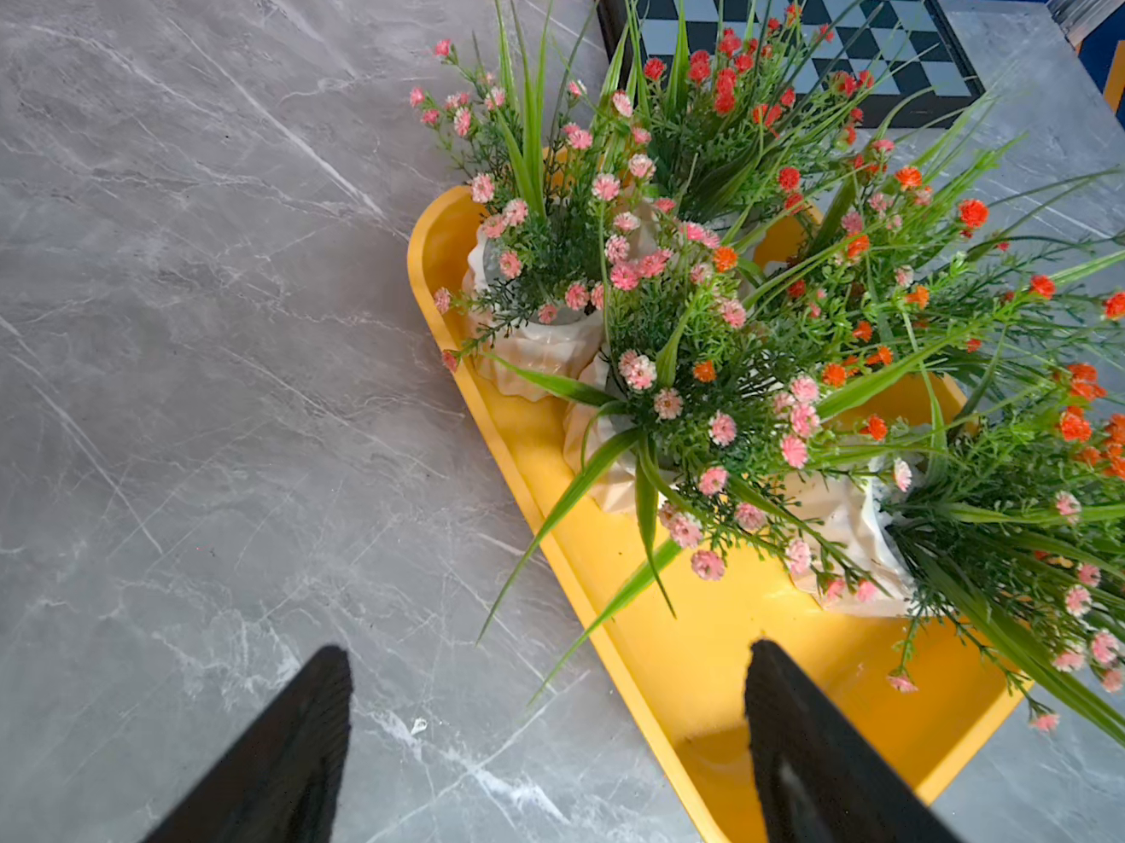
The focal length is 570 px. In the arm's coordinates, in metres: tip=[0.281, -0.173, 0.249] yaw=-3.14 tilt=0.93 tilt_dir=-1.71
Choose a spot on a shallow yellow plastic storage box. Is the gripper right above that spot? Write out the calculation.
Shallow yellow plastic storage box: at (675, 665)
Where the gripper would land: (469, 651)
Gap right in the image ≈ 0.112 m
Gap up in the image ≈ -0.007 m
Image right, in the arm's axes = (cos(yaw), sin(yaw)) = (cos(-3.14), sin(-3.14)) = (-1.000, -0.002)
Image up, in the arm's axes = (-sin(yaw), cos(yaw)) = (0.002, -1.000)
Move = gap right × image right + gap up × image up = 0.112 × (-1.000, -0.002) + (-0.007) × (0.002, -1.000) = (-0.112, 0.007) m
Target = tip + move = (0.281, -0.173) + (-0.112, 0.007) = (0.169, -0.166) m
Distance to move = √((-0.112)² + 0.007²) = 0.112 m
Lined up (within 0.02 m)? 0.112 ≥ 0.02, so no
